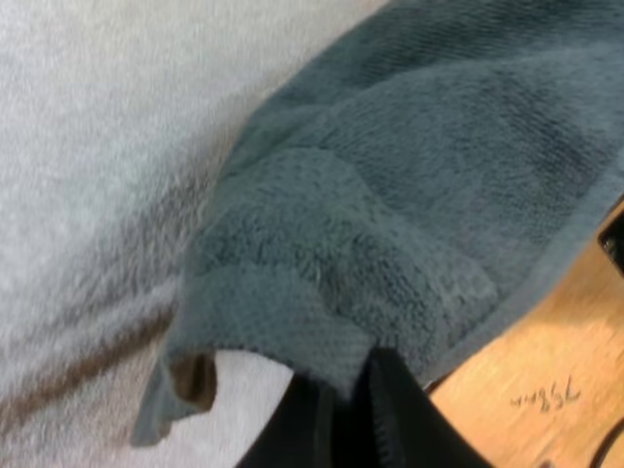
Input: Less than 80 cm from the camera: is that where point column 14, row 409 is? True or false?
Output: True
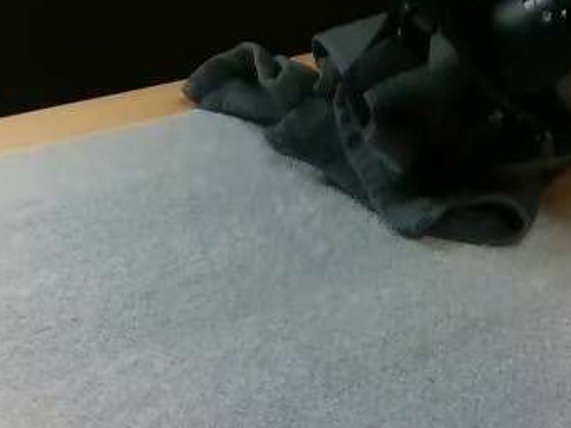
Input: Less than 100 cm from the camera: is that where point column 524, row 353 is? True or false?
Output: True
